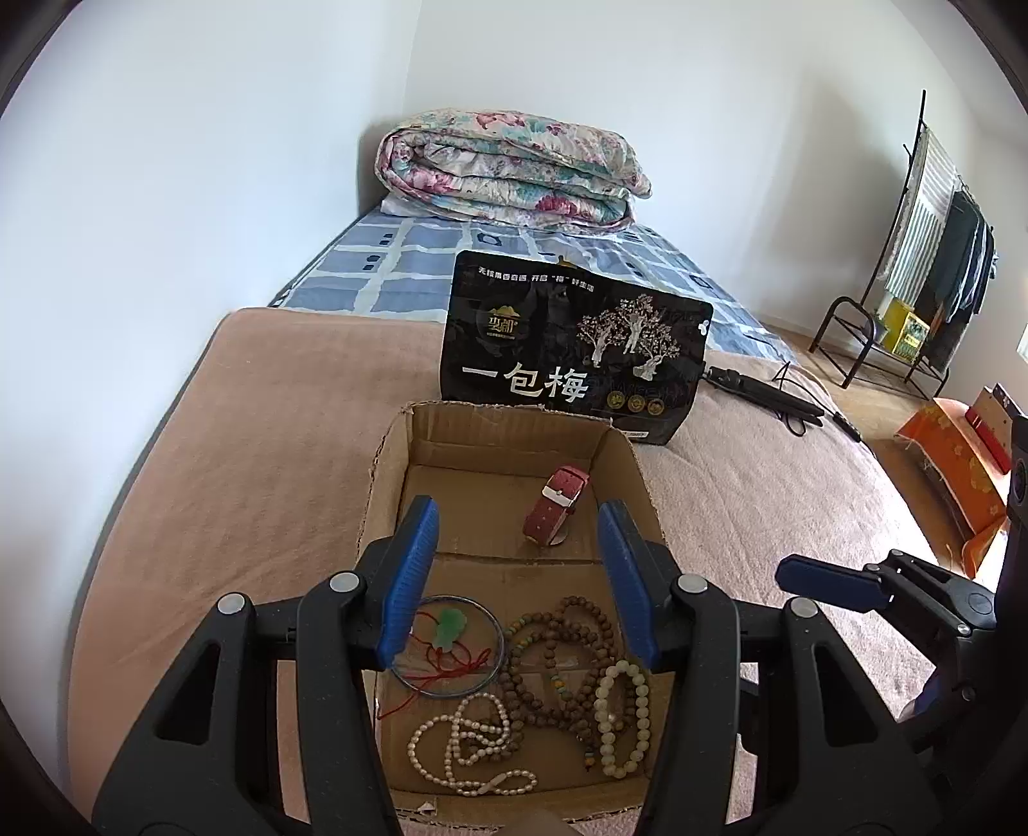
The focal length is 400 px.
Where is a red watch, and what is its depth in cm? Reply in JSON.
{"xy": [556, 505], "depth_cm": 23.5}
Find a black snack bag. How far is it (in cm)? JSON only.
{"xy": [572, 348], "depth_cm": 33.5}
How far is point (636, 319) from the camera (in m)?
0.323
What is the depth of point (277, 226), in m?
0.486
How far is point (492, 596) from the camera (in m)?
0.234
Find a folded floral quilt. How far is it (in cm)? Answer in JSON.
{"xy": [514, 168], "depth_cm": 88.7}
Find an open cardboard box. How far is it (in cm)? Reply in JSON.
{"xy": [385, 489], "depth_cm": 23.7}
